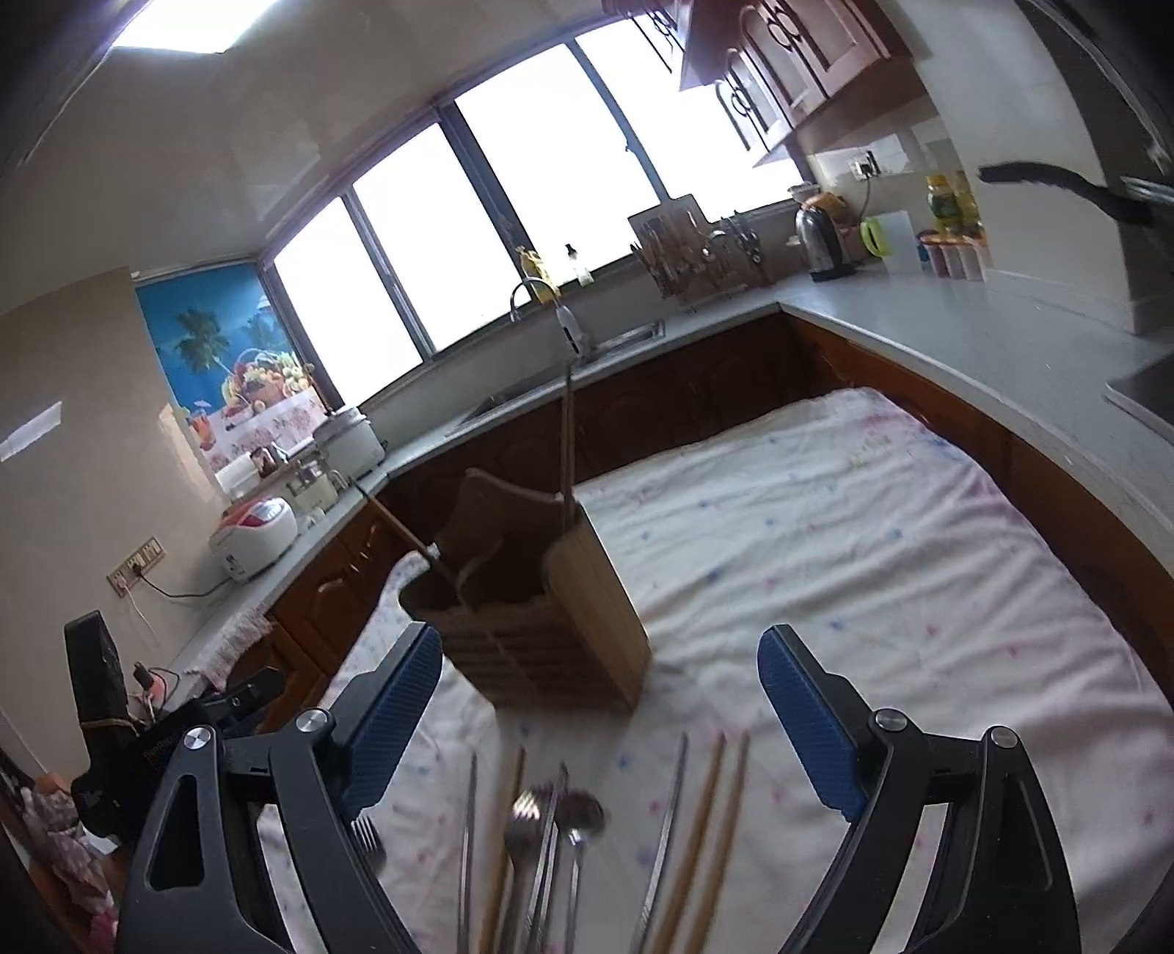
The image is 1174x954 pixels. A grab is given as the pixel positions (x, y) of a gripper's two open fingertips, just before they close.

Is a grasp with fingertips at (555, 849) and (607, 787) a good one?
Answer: Yes

